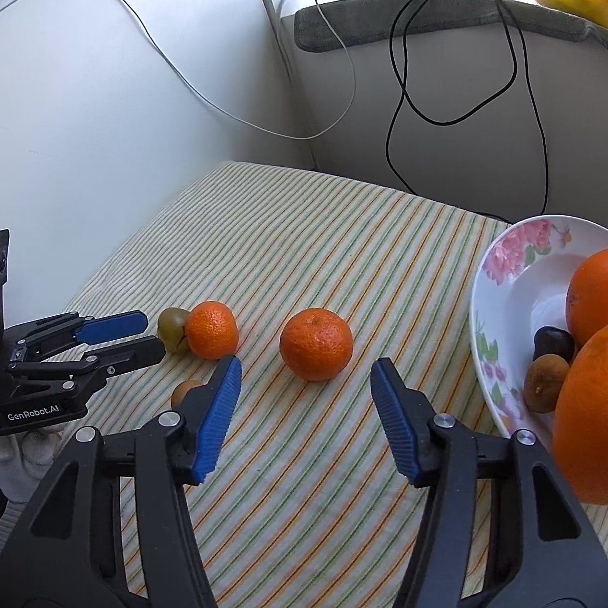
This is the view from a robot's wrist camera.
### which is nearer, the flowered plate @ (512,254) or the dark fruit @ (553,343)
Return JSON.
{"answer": "dark fruit"}

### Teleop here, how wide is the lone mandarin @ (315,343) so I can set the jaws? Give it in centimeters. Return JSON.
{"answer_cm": 3.8}

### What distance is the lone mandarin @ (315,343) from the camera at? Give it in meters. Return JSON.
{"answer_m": 0.141}

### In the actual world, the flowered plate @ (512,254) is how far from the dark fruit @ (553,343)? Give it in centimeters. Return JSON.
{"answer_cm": 6.1}

